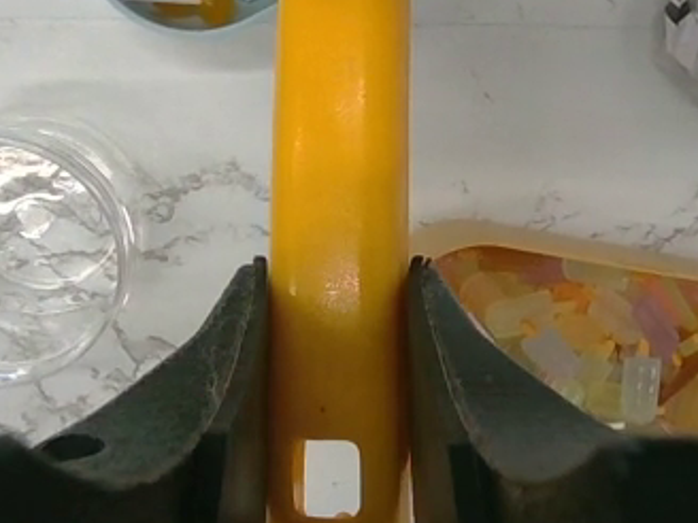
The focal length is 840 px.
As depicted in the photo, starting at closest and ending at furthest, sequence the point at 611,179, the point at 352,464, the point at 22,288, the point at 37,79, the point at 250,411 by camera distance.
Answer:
1. the point at 250,411
2. the point at 352,464
3. the point at 37,79
4. the point at 22,288
5. the point at 611,179

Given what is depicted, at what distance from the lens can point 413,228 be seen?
340 mm

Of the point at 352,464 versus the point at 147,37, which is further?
the point at 147,37

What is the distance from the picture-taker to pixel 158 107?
312 mm

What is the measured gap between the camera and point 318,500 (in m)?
0.130

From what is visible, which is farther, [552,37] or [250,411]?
[552,37]

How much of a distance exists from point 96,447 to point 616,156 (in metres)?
0.305

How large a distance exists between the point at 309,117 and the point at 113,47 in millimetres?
196

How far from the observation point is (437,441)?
3.56 inches

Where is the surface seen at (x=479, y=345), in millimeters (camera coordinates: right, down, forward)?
(17, 11, 108)

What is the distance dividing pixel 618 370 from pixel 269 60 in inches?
7.54

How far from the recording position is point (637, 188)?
1.146 feet

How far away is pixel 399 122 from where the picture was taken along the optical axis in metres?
0.138

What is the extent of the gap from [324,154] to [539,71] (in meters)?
0.220

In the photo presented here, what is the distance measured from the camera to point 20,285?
12.77 inches

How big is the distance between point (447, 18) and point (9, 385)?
0.741 feet

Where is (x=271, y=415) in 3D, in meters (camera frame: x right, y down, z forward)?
(-0.012, 0.023, 0.131)

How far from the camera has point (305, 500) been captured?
130 millimetres

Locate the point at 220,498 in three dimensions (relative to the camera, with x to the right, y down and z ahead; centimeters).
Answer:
(-1.2, 2.2, 7.9)

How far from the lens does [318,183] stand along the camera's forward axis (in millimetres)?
133

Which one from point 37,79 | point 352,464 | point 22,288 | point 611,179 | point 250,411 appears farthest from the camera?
point 611,179

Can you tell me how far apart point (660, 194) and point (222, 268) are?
0.187 metres

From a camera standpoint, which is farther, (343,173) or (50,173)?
(50,173)
